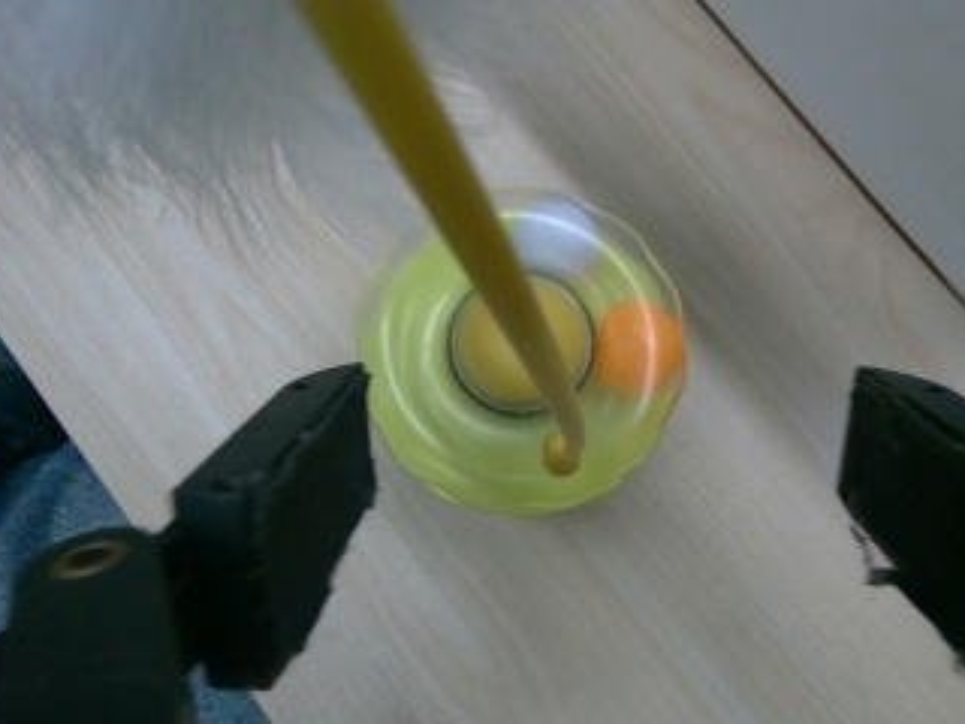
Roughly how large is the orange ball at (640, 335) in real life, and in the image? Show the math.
Real span ≈ 2.3 cm
Edge pixels: (640, 303), (640, 393)
Span in the image = 393 - 303 = 90 px
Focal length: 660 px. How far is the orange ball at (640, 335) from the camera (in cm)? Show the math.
Distance from the camera = focal length * real span / span in the image = 660 * 2.3 / 90 = 16.9 cm
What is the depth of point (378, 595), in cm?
20.6
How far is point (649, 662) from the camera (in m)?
0.205
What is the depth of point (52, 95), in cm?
23.1
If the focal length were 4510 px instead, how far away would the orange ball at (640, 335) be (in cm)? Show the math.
Distance from the camera = focal length * real span / span in the image = 4510 * 2.3 / 90 = 115.3 cm
